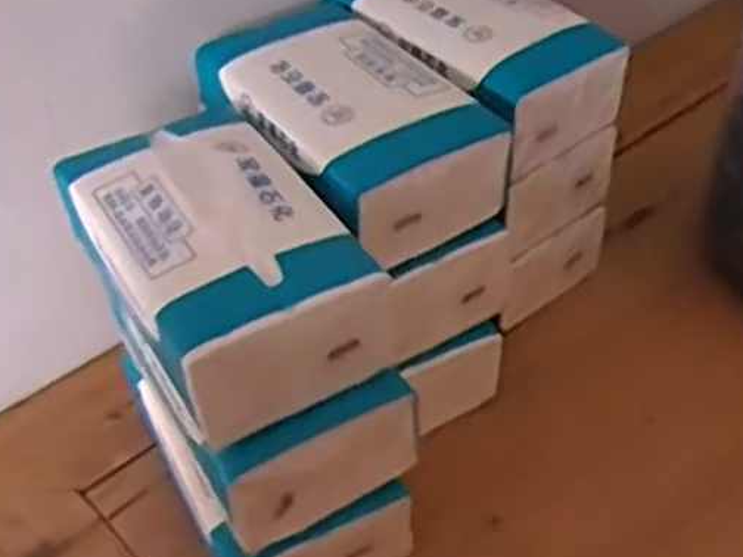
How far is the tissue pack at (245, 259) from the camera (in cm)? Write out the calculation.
Opposite edges: (165, 126), (302, 410)
Actual span ≈ 14.0 cm
Span in pixels = √((302 - 165)² + (410 - 126)²) = 315 px
Focal length ≈ 1060 px
Depth = focal length × actual span / span in pixels = 1060 × 14.0 / 315 = 47.1 cm
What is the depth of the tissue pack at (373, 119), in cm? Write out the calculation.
Opposite edges: (250, 26), (474, 228)
Actual span ≈ 15.3 cm
Span in pixels = √((474 - 250)² + (228 - 26)²) = 302 px
Depth = focal length × actual span / span in pixels = 1060 × 15.3 / 302 = 53.7 cm
